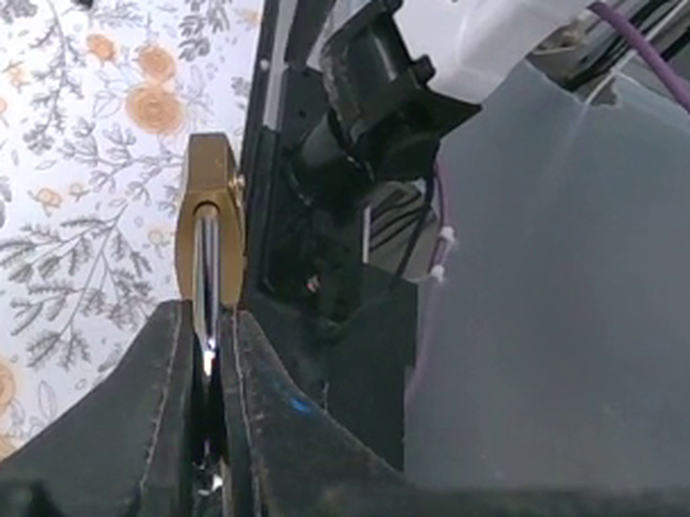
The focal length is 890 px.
Report the depth value at the spot at (641, 332). In centimeters, please. Leave out the unit. 73
Give me the depth of the spot at (518, 248). In centimeters, please. Leave out the unit. 70
Give me the range from the camera to the spot at (39, 187). In centimeters, please. Leave out the unit. 49
From this vantage point, how far off is the spot at (71, 173)? In centimeters, please. Leave out the unit. 51
Who's closer to the camera, the spot at (305, 391) or the spot at (570, 280)? spot at (305, 391)
Depth to the spot at (566, 418), please. In centimeters, please. Leave out the unit. 64
Estimate how far the spot at (305, 391) lies from the spot at (641, 332) in the physical scene. In centimeters, please. Leave out the unit. 33
Measure how far the spot at (39, 187) and the spot at (518, 248) are from each other. In centimeters, please. Leave out the unit. 37
